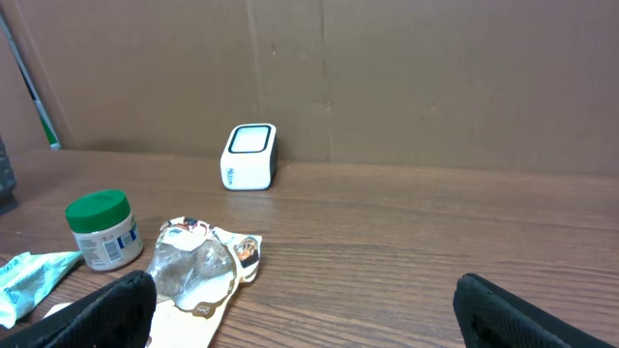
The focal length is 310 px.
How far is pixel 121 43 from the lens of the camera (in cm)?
70.6

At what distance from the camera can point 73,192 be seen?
0.61 meters

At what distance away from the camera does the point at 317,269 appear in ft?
1.23

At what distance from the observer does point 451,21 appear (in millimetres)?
500

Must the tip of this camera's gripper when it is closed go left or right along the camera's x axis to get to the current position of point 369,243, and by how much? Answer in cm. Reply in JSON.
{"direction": "right", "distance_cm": 8.3}

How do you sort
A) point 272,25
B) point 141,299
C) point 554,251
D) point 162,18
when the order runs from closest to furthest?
1. point 141,299
2. point 554,251
3. point 272,25
4. point 162,18

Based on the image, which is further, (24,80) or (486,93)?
(24,80)

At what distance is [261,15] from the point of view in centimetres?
58.3

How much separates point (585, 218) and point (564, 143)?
0.16m

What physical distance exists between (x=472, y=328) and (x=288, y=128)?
1.980ft

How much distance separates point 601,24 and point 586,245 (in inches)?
12.62

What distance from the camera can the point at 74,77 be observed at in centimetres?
79.1

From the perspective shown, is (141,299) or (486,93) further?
(486,93)

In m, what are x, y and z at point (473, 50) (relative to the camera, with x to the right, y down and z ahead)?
(0.272, -0.199, 0.508)

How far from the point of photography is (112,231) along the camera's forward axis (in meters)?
0.37

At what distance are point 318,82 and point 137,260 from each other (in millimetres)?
427

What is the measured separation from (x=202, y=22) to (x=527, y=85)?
1.973ft

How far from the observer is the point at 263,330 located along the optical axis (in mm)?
303

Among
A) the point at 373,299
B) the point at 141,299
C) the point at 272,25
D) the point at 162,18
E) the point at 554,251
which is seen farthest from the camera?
the point at 162,18

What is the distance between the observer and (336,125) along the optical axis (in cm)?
63.2

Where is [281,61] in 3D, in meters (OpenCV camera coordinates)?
(-0.048, -0.217, 0.609)

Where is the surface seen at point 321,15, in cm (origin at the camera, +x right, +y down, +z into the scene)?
(2.6, -27.7, 55.2)

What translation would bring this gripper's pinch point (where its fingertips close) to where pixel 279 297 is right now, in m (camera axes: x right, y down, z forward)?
(-0.030, 0.100, 0.243)

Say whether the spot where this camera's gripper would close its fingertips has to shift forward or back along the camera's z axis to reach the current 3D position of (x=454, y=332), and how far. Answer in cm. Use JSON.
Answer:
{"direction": "forward", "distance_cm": 19.1}

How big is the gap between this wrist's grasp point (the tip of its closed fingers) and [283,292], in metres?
0.27

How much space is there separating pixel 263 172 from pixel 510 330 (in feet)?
1.64

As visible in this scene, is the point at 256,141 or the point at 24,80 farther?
the point at 24,80
